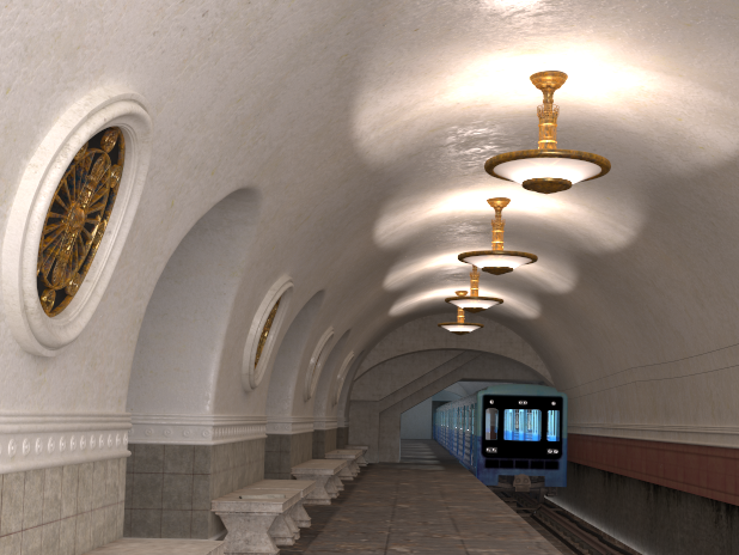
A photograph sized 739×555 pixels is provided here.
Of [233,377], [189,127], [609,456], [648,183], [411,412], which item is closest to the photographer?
[189,127]

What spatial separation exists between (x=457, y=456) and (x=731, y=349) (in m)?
23.0

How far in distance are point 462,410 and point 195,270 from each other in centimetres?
2453

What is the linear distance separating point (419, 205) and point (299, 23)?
6.99 m

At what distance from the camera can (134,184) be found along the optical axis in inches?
205

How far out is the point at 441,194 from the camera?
1260 centimetres

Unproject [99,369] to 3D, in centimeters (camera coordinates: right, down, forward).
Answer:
(-143, 49, 569)

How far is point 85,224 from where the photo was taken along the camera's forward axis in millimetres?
5285

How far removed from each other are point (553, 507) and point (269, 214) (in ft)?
66.1

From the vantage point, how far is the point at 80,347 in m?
5.34

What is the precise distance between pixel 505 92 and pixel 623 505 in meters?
12.4

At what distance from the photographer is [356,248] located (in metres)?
13.2

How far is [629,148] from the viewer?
1012 cm

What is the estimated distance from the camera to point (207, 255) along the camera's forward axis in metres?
8.68

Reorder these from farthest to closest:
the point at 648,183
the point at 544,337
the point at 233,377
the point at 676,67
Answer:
the point at 544,337 → the point at 648,183 → the point at 233,377 → the point at 676,67

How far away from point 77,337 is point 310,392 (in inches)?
463

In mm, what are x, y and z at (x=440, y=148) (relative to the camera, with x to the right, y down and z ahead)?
(699, -1253, 10418)

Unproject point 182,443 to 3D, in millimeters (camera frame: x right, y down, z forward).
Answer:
(-1566, 1392, 8938)

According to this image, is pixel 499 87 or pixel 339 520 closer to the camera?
pixel 499 87

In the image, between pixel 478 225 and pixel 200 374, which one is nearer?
pixel 200 374

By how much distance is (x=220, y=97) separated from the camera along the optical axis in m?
5.86

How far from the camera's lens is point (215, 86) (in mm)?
5693

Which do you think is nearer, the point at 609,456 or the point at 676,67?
the point at 676,67
